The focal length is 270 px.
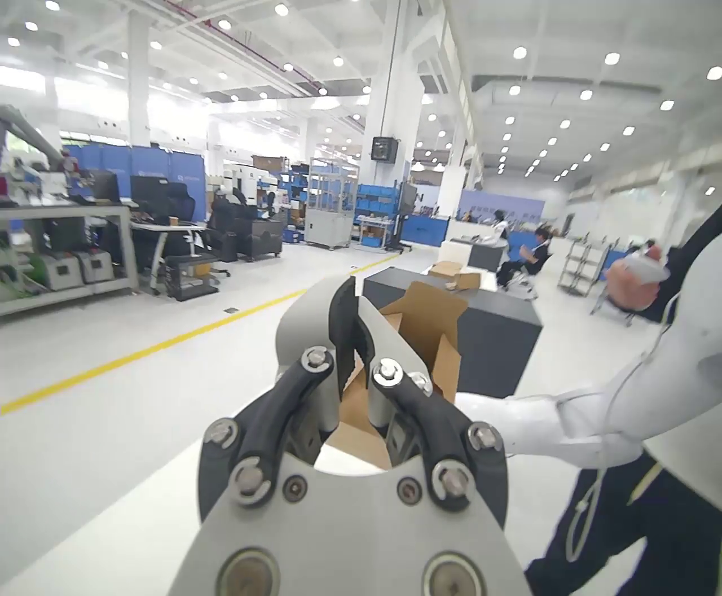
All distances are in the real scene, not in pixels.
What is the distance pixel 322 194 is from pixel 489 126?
5.219 metres

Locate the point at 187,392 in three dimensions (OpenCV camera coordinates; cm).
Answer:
(-103.7, 57.0, 165.9)

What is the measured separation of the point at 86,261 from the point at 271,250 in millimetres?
2843

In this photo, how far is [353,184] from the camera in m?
6.617

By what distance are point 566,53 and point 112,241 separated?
325.15 inches

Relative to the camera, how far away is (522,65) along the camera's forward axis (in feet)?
18.054

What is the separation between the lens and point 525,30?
4637 millimetres

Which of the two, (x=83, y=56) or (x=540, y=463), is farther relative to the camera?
(x=83, y=56)

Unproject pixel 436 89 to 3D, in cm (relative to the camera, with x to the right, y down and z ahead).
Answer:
(226.7, -569.7, 696.6)

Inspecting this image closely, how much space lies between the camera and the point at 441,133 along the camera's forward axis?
7.585 metres

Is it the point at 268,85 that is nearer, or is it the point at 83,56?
the point at 83,56

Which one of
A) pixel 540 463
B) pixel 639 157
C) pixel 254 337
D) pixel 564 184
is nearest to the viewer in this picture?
pixel 540 463

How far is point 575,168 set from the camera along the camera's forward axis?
664.5 cm

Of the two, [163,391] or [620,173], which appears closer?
[163,391]

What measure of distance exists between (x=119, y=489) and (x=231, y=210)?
393.6cm

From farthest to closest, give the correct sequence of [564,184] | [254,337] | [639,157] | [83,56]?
[564,184] → [639,157] → [83,56] → [254,337]

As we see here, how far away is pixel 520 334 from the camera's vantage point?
101.2 cm

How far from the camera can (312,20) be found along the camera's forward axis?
5056 mm

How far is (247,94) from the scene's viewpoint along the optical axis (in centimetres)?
665.0

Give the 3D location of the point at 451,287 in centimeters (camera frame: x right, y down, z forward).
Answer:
(47.6, -6.9, 129.0)

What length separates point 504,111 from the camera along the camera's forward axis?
6955 mm

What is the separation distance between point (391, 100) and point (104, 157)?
6.269 metres

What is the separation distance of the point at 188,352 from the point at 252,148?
21.902 ft
